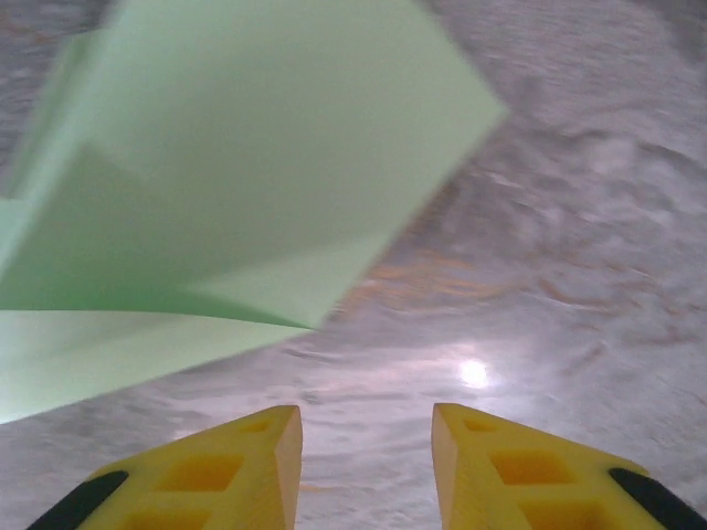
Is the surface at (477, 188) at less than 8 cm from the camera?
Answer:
nope
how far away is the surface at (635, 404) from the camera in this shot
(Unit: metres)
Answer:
0.216 m
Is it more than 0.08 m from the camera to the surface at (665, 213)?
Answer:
yep
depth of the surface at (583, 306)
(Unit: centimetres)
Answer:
19.5 cm
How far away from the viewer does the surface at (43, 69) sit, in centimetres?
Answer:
12.4 cm
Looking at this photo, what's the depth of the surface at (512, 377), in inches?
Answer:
7.5 in
